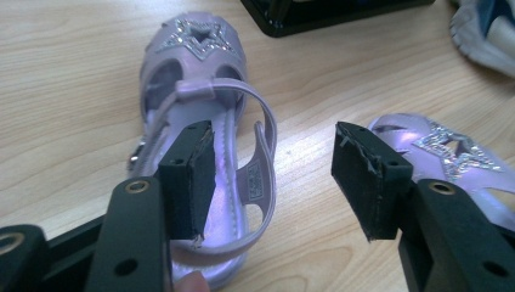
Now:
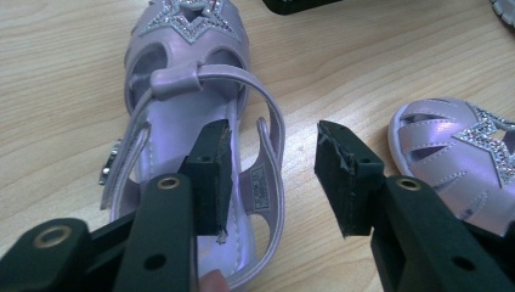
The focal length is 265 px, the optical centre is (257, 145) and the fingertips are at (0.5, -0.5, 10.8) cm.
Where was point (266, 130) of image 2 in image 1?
[262, 131]
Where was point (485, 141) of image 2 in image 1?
[437, 148]
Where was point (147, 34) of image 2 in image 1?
[163, 51]
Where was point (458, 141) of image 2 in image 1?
[416, 148]
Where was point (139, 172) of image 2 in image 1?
[150, 166]
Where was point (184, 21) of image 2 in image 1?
[194, 41]
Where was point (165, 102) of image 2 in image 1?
[184, 106]
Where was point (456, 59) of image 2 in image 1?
[421, 81]
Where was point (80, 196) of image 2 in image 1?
[97, 187]
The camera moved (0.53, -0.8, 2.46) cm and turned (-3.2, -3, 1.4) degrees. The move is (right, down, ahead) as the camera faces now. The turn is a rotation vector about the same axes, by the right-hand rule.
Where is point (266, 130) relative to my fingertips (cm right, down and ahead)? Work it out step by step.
Match in image 1: (262, 131)
Lens distortion: small
With the camera's turn undone = (262, 131) rotated by (3.2, 3, -1.4) degrees = (275, 116)
Parallax in y = 116 - 130 = -14 px
Pixels from centre = 116 - 145 = -29 px
Depth = (focal length * move down - pixels from centre * move ahead) / parallax = (265 * (-0.8) - (-29) * 2.46) / (-14) = (-212 - (-71.34)) / (-14) = -140.66 / (-14) = 10.0 cm
Right of the camera = (x - centre x) * depth / focal length = (266 - 257) * 10.0 / 265 = 0.3 cm
Down from the camera = (y - centre y) * depth / focal length = (130 - 145) * 10.0 / 265 = -0.6 cm
From the fingertips = (right, down, depth) - fingertips = (0.3, -0.6, 10.0) - (0.5, -0.5, 10.8) = (-0.2, -0.1, -0.8) cm
Is that point where the fingertips would close? yes
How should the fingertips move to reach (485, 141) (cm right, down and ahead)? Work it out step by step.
Match in image 1: (437, 148)
Lens distortion: small
With the camera's turn undone = (437, 148) rotated by (3.2, 3, -1.4) degrees = (458, 128)
Parallax in x = 458 - 485 = -27 px
Pixels from centre = 458 - 257 = 201 px
Depth = (focal length * move right - pixels from centre * move ahead) / parallax = (265 * 0.53 - 201 * 2.46) / (-27) = (140.45 - 494.46) / (-27) = -354.01 / (-27) = 13.1 cm
Right of the camera = (x - centre x) * depth / focal length = (485 - 257) * 13.1 / 265 = 11.3 cm
Down from the camera = (y - centre y) * depth / focal length = (141 - 145) * 13.1 / 265 = -0.2 cm
From the fingertips = (right, down, depth) - fingertips = (11.3, -0.2, 13.1) - (0.5, -0.5, 10.8) = (10.8, 0.3, 2.3) cm
Is that point where the fingertips would close? no
